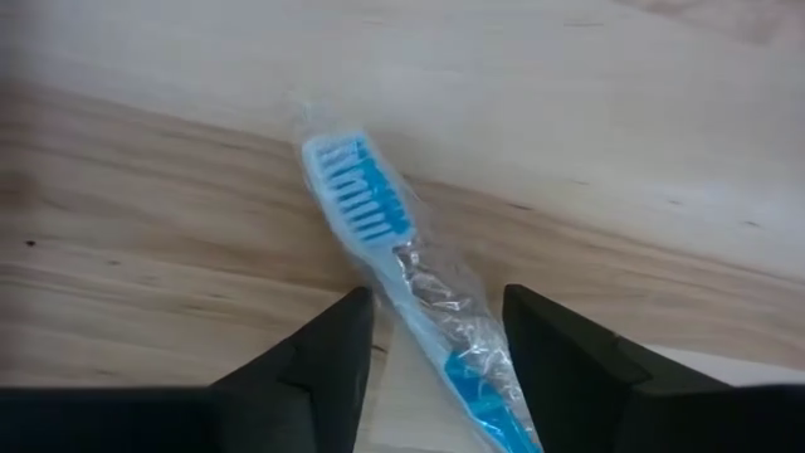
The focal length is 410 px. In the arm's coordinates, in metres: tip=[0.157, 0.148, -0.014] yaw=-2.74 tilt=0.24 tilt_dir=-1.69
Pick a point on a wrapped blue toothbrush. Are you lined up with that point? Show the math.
Wrapped blue toothbrush: pixel (401, 272)
Where the gripper would land: (442, 301)
Error right in the image ≈ -0.011 m
Error up in the image ≈ 0.009 m
Image right, in the arm's axes = (cos(yaw), sin(yaw)) = (cos(-2.74), sin(-2.74)) = (-0.920, -0.391)
Image up, in the arm's axes = (-sin(yaw), cos(yaw)) = (0.391, -0.920)
Move = error right · image right + error up · image up = -0.011 · (-0.920, -0.391) + 0.009 · (0.391, -0.920) = (0.014, -0.004) m
Goal = tip + move = (0.157, 0.148) + (0.014, -0.004) = (0.171, 0.144) m
Length of the move = √(0.014² + (-0.004)²) = 0.015 m
Lined up (within 0.02 m)? 0.015 < 0.02, so yes
